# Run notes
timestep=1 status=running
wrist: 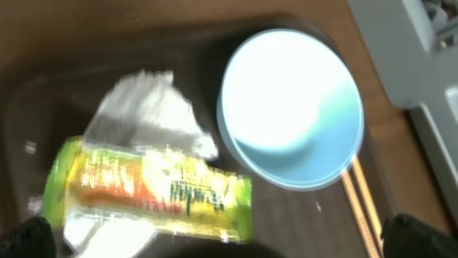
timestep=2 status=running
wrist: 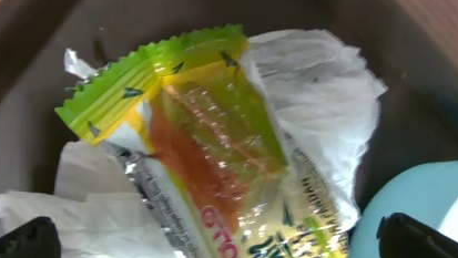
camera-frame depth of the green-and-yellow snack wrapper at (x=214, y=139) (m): 0.11
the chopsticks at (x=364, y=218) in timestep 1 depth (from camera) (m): 0.33
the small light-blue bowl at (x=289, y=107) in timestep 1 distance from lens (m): 0.32
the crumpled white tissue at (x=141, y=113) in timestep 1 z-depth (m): 0.27
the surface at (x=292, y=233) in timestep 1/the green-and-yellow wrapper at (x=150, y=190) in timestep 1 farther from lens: surface at (x=292, y=233) in timestep 1
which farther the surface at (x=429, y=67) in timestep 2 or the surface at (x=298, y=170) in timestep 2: surface at (x=429, y=67) in timestep 2
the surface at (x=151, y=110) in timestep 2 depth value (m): 0.09
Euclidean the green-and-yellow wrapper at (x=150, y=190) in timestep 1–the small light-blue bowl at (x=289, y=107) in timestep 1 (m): 0.15
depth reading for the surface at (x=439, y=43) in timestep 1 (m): 0.31
